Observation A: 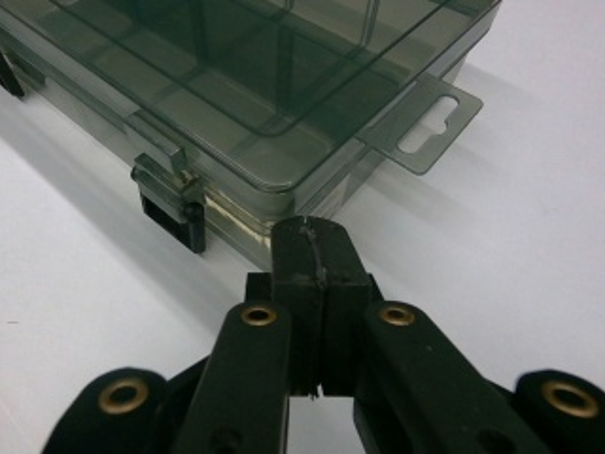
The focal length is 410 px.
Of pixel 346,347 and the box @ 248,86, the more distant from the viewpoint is the box @ 248,86.
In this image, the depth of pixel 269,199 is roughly 8.5 centimeters.
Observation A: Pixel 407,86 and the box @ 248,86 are 8.5 centimeters apart.
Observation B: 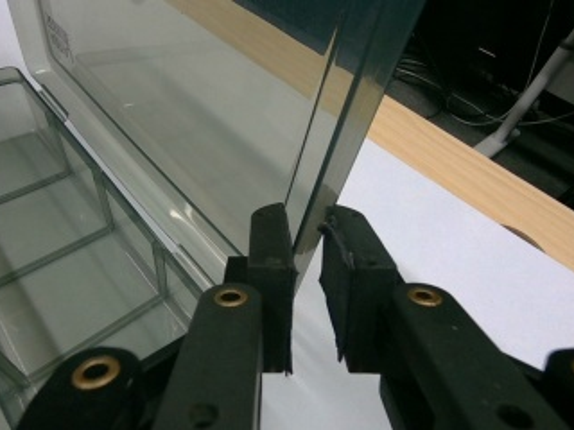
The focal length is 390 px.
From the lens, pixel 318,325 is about 18.0 centimeters away.
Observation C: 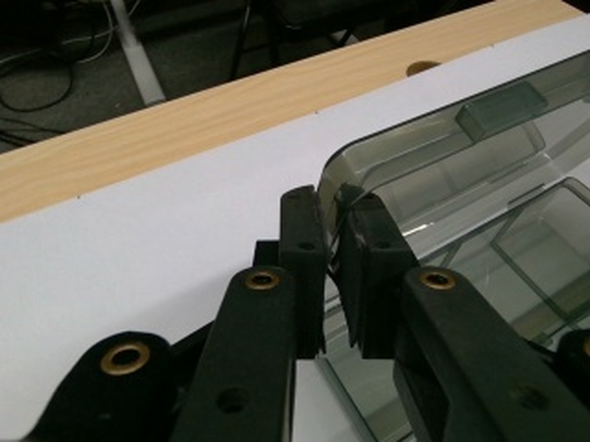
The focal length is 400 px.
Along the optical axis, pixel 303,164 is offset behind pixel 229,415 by 26.3 centimeters.
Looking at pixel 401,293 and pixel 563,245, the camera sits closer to pixel 401,293.
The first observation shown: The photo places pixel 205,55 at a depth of 19.3 centimeters.
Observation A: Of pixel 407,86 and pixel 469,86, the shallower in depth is pixel 407,86.
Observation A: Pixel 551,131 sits 18.4 centimeters from the camera.
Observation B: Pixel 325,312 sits 18.5 centimeters from the camera.
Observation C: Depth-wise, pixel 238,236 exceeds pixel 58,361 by 4.8 centimeters.
